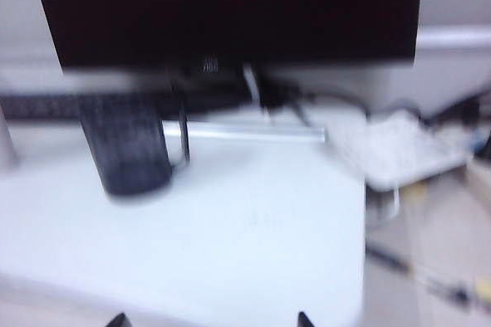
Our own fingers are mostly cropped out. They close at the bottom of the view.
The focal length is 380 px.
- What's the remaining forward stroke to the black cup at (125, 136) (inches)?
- Roughly 10.4 in.
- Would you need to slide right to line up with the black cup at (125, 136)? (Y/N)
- N
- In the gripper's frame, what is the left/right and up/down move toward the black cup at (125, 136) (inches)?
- 4.6 in to the left, then 3.1 in down.
